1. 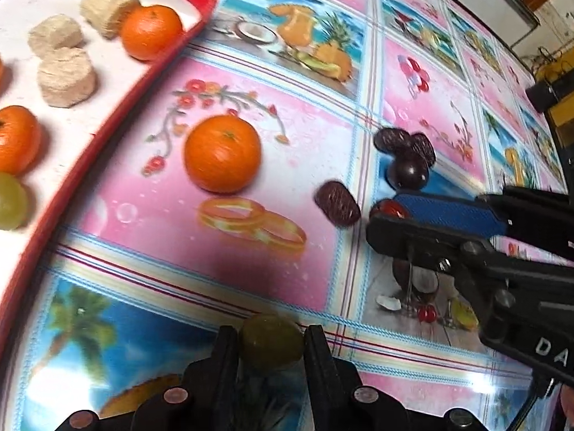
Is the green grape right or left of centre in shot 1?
Left
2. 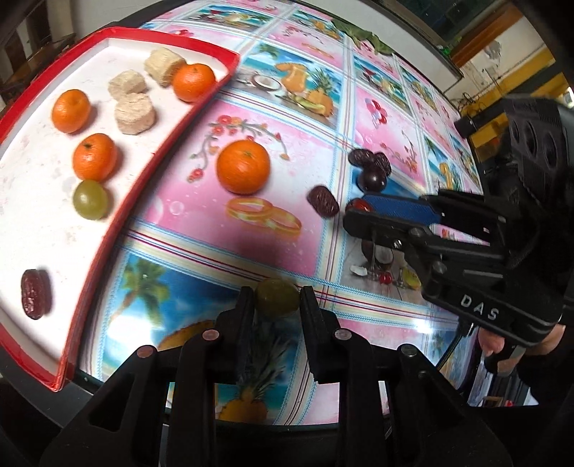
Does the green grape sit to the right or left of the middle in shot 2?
Left
